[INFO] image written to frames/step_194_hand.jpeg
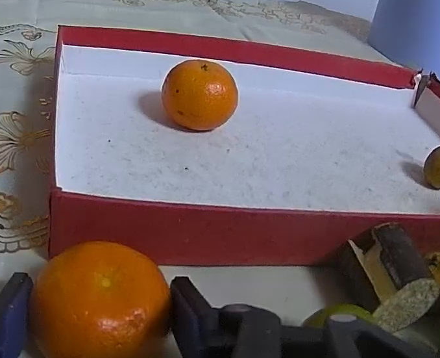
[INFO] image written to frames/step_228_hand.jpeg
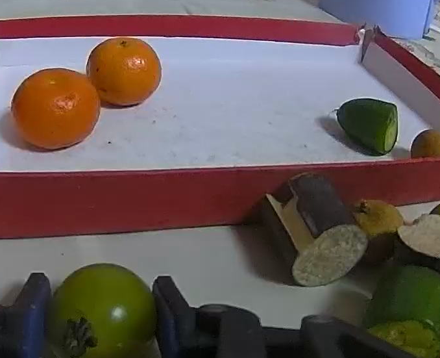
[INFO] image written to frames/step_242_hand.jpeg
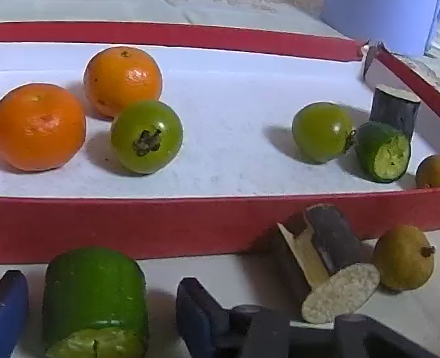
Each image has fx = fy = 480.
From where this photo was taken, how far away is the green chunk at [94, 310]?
Approximately 4.9 inches.
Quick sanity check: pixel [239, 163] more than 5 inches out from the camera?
Yes.
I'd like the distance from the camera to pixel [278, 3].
Approximately 24.2 inches.
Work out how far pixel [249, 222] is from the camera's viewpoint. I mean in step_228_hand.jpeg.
Approximately 8.4 inches.
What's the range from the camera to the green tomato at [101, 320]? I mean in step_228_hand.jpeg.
Approximately 4.9 inches.
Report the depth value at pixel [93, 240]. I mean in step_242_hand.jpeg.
Approximately 6.8 inches.
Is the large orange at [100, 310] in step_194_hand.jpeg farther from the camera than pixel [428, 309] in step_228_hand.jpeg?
No.
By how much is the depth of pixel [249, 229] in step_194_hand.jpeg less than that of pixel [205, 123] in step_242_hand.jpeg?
4.0 inches.
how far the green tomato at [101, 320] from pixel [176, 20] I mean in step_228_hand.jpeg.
Approximately 10.6 inches.
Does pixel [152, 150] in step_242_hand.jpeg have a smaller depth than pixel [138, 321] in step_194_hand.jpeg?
No.
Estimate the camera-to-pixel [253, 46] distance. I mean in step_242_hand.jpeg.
Approximately 14.1 inches.
